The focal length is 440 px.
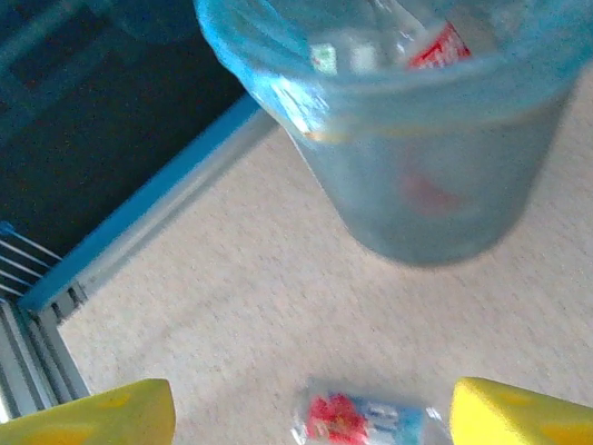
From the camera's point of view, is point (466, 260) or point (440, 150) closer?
point (440, 150)

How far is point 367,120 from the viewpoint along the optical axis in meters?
0.224

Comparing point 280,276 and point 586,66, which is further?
point 280,276

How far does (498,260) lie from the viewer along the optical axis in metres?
0.433

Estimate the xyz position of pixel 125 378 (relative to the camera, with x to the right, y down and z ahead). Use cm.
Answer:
(-19.7, 18.0, 49.7)

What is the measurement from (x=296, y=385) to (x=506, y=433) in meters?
0.391

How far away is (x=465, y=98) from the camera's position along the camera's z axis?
21.0 centimetres

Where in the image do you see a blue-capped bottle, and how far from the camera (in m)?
[369,424], 0.346 m

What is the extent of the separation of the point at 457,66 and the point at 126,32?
44.3 centimetres

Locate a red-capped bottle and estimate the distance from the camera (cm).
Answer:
(407, 28), 41.7 cm

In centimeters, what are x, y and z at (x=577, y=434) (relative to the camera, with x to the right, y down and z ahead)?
(4.6, 3.5, 6.8)

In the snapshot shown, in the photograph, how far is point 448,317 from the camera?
1.383ft

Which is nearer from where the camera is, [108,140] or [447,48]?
[447,48]

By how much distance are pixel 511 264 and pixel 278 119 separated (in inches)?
11.75

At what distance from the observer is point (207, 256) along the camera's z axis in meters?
0.544

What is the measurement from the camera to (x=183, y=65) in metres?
0.587

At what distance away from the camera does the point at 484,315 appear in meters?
0.412

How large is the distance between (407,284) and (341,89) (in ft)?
0.933

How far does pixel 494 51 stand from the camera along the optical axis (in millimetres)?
201
